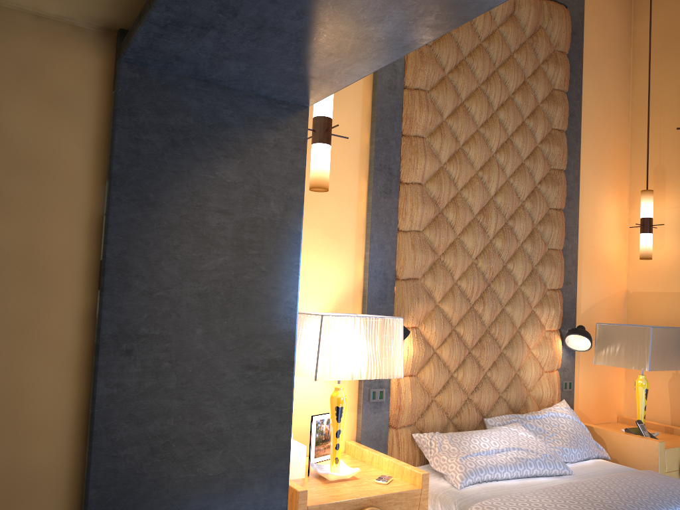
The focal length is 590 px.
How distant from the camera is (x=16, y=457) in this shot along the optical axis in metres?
1.47

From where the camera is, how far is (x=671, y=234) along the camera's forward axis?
14.9 ft

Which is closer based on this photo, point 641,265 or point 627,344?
point 627,344

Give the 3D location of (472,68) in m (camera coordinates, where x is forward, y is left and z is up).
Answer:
(3.88, -0.87, 1.31)

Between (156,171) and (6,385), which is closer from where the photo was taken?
(6,385)

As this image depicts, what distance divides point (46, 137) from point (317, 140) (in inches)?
48.6

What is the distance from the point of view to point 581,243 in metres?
4.54

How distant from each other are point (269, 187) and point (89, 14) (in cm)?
66

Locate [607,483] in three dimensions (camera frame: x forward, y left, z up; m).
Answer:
(3.06, -1.39, -1.12)

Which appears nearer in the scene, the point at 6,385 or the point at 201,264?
the point at 6,385

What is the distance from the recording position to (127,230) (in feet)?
5.20

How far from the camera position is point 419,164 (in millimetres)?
3584

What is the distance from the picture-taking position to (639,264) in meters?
4.75

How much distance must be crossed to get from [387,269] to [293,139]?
1.75 metres

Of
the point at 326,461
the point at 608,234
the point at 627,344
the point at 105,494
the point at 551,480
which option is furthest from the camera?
the point at 608,234

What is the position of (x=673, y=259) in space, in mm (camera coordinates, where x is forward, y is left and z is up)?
(4525, -2559, 62)

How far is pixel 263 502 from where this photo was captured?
69.7 inches

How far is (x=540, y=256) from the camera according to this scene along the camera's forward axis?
4.16 meters

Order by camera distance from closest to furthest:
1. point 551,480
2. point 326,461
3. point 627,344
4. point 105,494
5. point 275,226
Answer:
point 105,494, point 275,226, point 326,461, point 551,480, point 627,344

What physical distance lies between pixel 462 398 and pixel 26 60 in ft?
10.0

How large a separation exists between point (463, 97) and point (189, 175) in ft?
8.59

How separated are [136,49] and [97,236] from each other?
50cm

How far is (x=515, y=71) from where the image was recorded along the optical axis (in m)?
4.05
